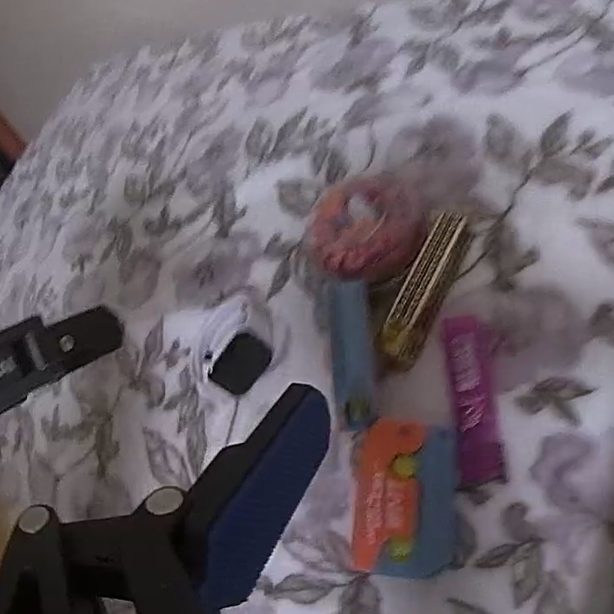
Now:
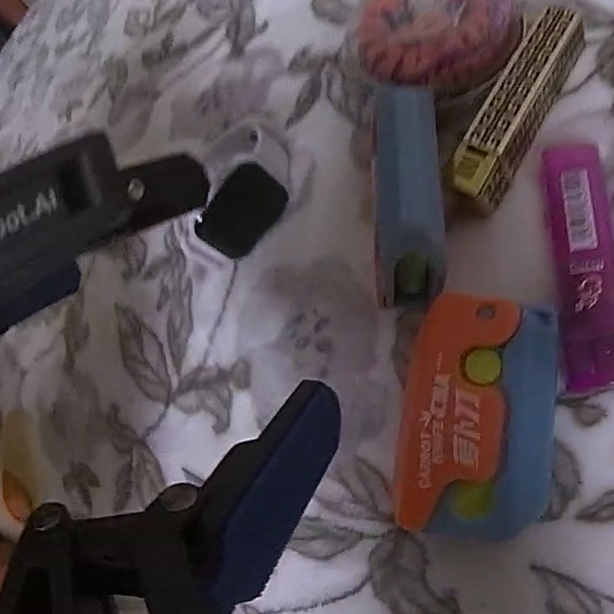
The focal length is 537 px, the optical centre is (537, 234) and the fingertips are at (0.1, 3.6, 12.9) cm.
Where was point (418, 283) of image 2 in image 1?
[361, 415]
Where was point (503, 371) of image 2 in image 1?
[417, 469]
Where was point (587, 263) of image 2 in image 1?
[471, 398]
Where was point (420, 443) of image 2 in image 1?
[367, 515]
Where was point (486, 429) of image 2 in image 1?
[408, 504]
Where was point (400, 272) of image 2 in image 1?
[349, 408]
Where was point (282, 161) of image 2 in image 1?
[266, 328]
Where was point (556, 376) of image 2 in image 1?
[454, 472]
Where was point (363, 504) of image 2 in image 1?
[334, 562]
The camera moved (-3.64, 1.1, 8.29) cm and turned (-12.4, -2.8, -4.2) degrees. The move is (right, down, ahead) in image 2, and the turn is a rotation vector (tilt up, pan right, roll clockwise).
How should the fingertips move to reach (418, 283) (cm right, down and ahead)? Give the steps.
In image 1: (361, 415)
Lens distortion: too large to triangulate
Depth ≈ 15.7 cm
Right of the camera = (x - centre x) · depth / focal length = (418 - 537) · 15.7 / 537 = -3.5 cm
Down from the camera = (y - centre y) · depth / focal length = (283 - 234) · 15.7 / 537 = 1.4 cm
From the fingertips = (right, down, depth) - fingertips = (-3.5, 1.4, 15.7) - (0.1, 3.6, 12.9) = (-3.6, -2.2, 2.8) cm
Between the fingers? no
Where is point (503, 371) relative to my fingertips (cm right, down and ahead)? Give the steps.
In image 1: (417, 469)
Lens distortion: too large to triangulate
Depth ≈ 14.3 cm
Right of the camera = (x - centre x) · depth / focal length = (503 - 537) · 14.3 / 537 = -0.9 cm
Down from the camera = (y - centre y) · depth / focal length = (371 - 234) · 14.3 / 537 = 3.6 cm
From the fingertips = (right, down, depth) - fingertips = (-0.9, 3.6, 14.3) - (0.1, 3.6, 12.9) = (-1.0, 0.0, 1.4) cm
Between the fingers? maybe
